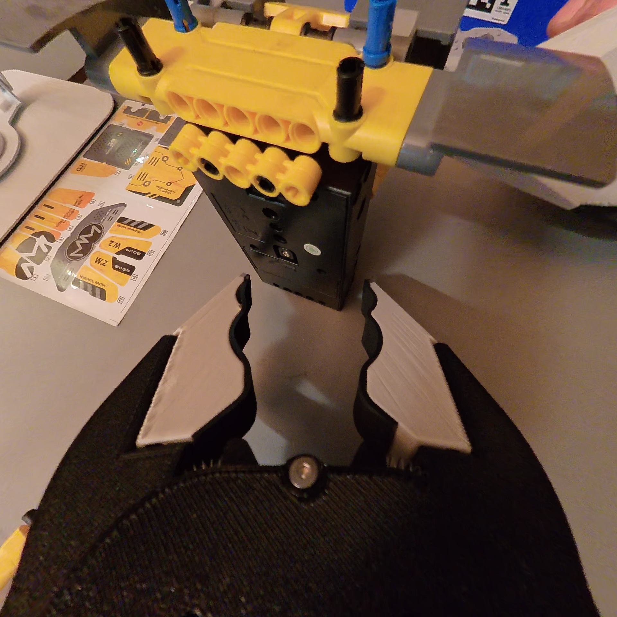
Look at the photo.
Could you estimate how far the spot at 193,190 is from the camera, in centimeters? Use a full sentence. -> The range from the camera to the spot at 193,190 is 20.6 centimeters.
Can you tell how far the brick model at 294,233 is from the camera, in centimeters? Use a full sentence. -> From the viewpoint of this photo, the brick model at 294,233 is 9.7 centimeters away.
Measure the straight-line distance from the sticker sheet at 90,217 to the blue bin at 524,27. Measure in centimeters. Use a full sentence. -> The Euclidean distance from the sticker sheet at 90,217 to the blue bin at 524,27 measures 38.4 centimeters.
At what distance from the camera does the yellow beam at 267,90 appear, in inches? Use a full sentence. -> The distance between the lens and the yellow beam at 267,90 is 2.2 inches.
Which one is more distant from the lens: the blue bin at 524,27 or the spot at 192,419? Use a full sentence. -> Checking the blue bin at 524,27 against the spot at 192,419, the farther from the camera turns out to be the blue bin at 524,27.
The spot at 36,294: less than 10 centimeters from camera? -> No.
